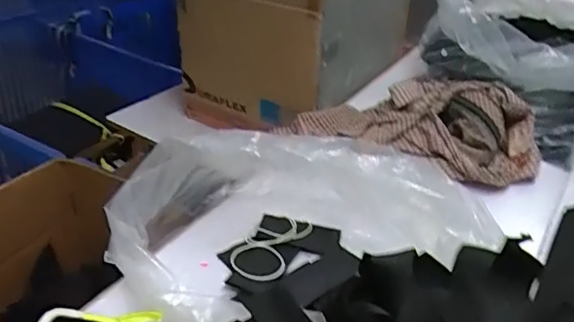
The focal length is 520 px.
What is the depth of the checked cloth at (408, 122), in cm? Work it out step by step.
Edges: (272, 130), (535, 176)
Actual span ≈ 41.9 cm
Span in pixels = sqrt((535 - 272)^2 + (176 - 130)^2) = 267 px
Distance = focal length * actual span / span in pixels = 520 * 41.9 / 267 = 81.6 cm
